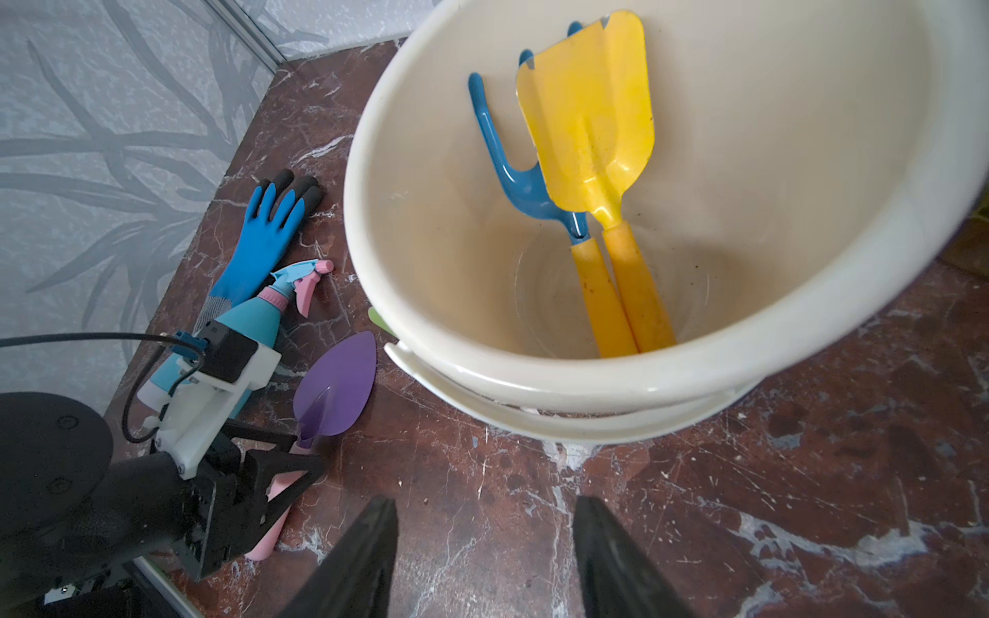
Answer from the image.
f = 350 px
Operator: Determine whether the purple trowel is narrower than 0.04 m.
Robot: no
Operator: How far into the scene is the purple trowel, counting from the camera? Roughly is fine.
Robot: The range from the camera to the purple trowel is 0.34 m.
Operator: How far does the camera sit from the yellow shovel? Roughly is fine.
Robot: In camera coordinates, the yellow shovel has a depth of 0.19 m.
